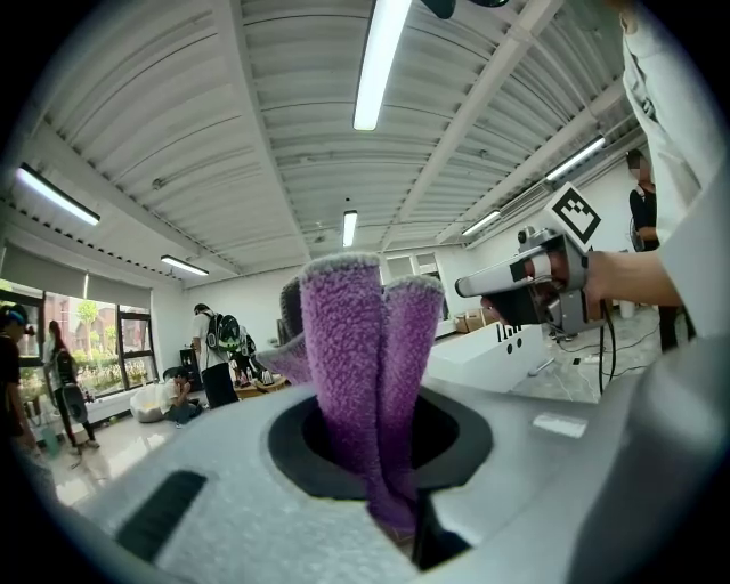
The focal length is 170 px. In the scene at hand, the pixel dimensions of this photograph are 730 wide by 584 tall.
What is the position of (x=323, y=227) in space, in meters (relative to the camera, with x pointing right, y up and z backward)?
(-0.905, 1.185, -3.168)

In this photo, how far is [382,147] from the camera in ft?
5.418

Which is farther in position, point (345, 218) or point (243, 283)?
point (243, 283)

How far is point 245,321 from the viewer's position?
12.287 ft

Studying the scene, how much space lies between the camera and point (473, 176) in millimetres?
2299

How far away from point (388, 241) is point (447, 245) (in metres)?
2.191

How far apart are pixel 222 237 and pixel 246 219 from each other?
0.733 metres

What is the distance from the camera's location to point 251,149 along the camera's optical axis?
4.061 ft

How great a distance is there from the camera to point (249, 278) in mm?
3944

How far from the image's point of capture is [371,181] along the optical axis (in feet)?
7.268

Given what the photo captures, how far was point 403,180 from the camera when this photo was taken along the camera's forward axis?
2295mm

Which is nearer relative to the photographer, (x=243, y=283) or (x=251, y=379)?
(x=251, y=379)

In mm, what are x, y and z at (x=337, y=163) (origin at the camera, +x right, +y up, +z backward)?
(-394, 1489, -1768)

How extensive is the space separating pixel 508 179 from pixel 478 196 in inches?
27.76

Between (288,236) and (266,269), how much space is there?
148.4 cm

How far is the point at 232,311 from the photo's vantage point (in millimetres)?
3683

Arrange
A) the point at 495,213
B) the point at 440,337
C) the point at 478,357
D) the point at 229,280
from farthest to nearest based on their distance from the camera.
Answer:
the point at 440,337
the point at 229,280
the point at 495,213
the point at 478,357

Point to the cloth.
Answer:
[363,376]
